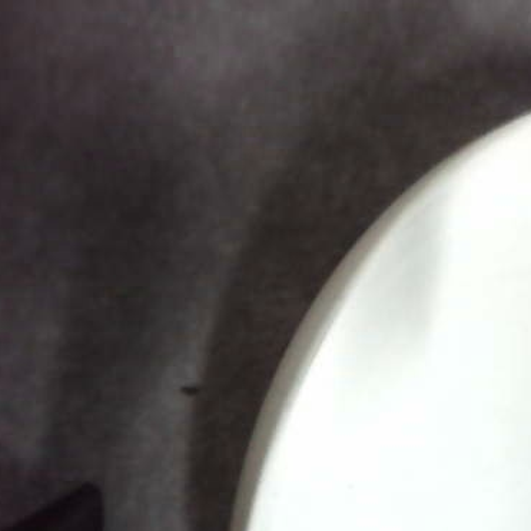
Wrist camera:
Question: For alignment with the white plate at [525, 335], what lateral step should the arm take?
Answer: Roughly 5.2 centimeters to the right for the white plate at [525, 335].

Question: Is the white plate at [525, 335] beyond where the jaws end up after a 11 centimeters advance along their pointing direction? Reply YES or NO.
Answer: NO.

